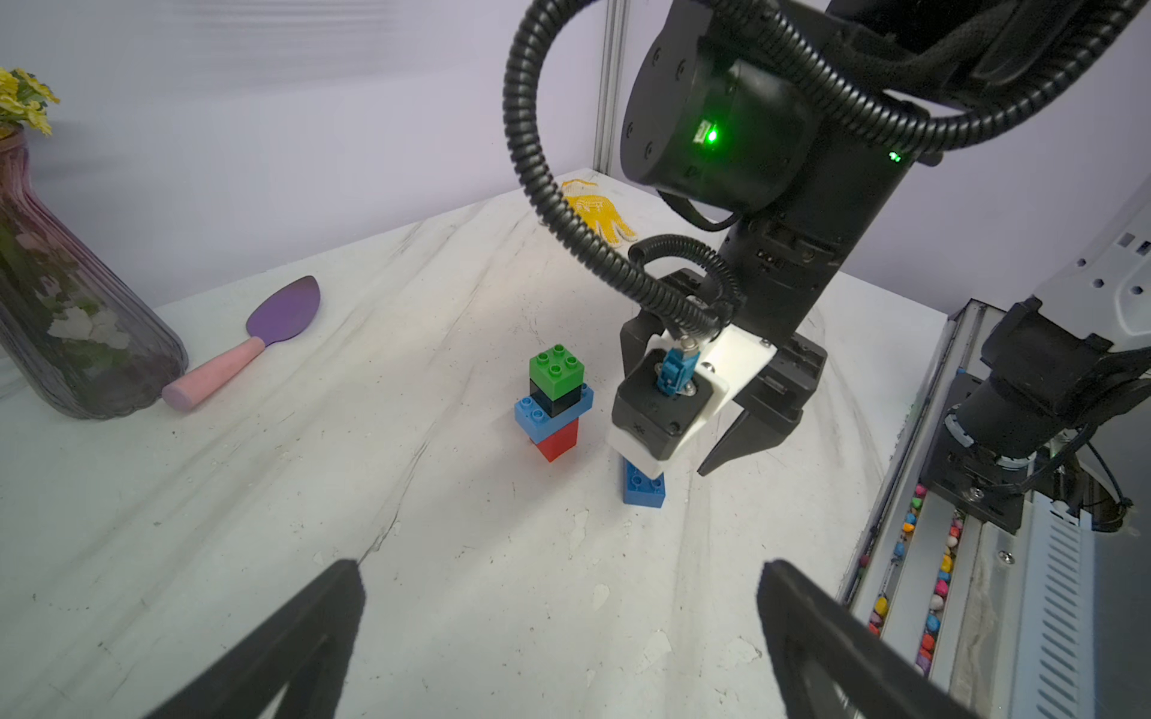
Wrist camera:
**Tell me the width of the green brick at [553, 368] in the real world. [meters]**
about 0.037m

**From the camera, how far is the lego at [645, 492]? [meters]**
about 0.340m

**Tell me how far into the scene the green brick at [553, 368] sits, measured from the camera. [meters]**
about 0.313m

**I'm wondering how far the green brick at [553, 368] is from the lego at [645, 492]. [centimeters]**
about 12.8cm

